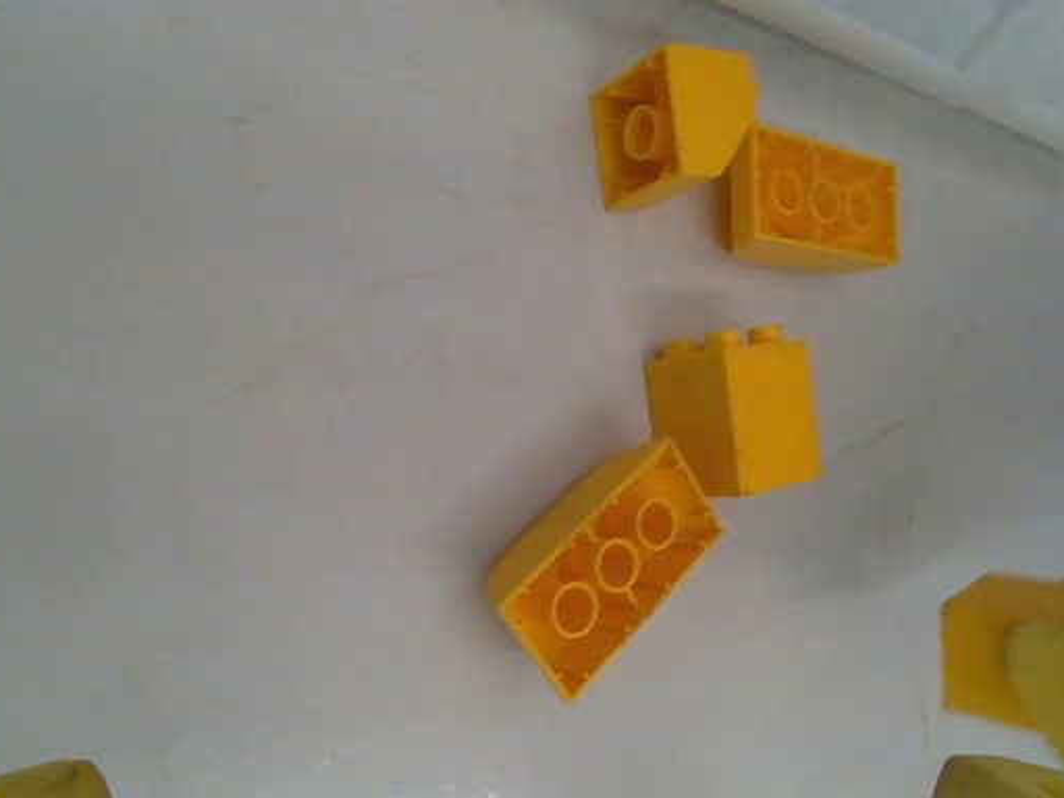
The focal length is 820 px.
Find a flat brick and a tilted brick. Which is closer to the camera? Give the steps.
Flat brick: at (811, 196), depth: about 23.7 cm
Tilted brick: at (670, 125), depth: about 20.0 cm
Compare the depths: 20.0 < 23.7
Closer to the camera: tilted brick
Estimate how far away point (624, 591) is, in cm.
20.1
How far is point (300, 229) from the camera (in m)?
0.181
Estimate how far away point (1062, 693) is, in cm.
18.9
